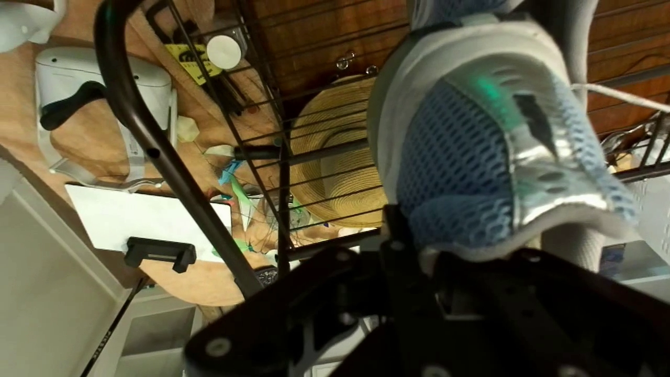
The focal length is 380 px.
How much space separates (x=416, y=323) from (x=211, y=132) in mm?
634

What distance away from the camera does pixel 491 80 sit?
13.1cm

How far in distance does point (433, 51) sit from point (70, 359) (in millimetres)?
2224

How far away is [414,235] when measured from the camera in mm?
134

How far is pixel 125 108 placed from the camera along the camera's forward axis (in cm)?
19.5

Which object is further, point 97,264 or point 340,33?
point 97,264

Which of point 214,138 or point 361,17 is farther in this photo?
point 214,138

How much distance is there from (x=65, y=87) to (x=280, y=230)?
34.9cm

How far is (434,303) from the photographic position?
0.302 ft

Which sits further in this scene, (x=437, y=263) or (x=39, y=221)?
(x=39, y=221)

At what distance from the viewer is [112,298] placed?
213.9 cm

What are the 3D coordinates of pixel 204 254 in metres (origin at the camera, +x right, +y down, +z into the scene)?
(-0.294, 0.143, 0.850)

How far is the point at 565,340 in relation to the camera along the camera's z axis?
0.08m

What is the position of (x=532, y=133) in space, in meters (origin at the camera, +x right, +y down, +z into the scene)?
(0.060, -0.018, 0.118)

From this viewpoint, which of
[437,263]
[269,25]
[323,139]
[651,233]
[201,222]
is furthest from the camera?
[651,233]

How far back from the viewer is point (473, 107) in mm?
127

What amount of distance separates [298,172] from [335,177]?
0.07 metres

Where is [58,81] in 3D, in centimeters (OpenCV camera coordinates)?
(-36.8, -14.3, 50.8)

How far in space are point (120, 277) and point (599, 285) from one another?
247.2cm

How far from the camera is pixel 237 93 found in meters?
0.62

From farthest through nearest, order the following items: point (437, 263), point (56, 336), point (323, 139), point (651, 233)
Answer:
1. point (56, 336)
2. point (651, 233)
3. point (323, 139)
4. point (437, 263)

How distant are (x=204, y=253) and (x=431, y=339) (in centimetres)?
83.6

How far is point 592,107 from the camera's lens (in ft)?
2.38
